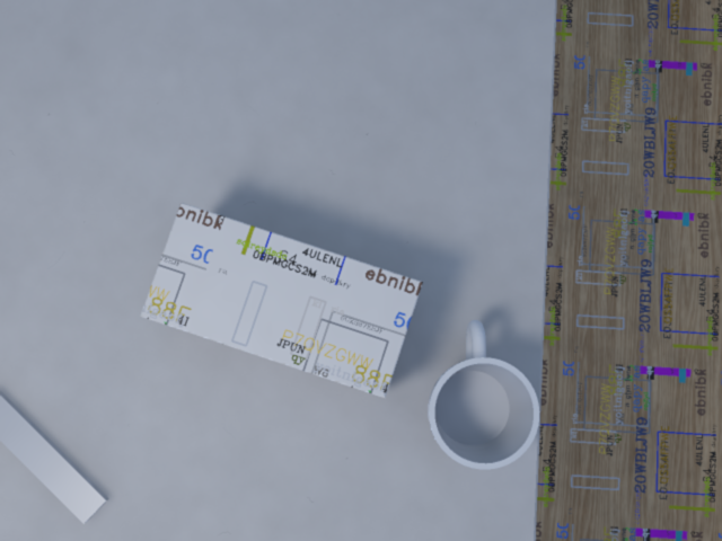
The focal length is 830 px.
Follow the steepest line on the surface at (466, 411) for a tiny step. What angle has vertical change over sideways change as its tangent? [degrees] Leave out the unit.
0
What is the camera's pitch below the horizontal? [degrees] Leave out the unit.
84
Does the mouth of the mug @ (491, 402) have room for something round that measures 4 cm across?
yes
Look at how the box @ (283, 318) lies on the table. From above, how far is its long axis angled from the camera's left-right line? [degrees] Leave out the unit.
18
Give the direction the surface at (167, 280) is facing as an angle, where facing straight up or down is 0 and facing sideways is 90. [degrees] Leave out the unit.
0
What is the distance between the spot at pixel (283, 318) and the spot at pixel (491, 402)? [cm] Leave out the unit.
18
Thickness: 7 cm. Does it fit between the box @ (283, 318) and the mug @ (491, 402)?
no
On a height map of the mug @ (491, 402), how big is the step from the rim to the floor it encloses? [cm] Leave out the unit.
6
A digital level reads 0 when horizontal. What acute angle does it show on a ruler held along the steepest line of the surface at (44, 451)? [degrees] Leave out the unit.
1
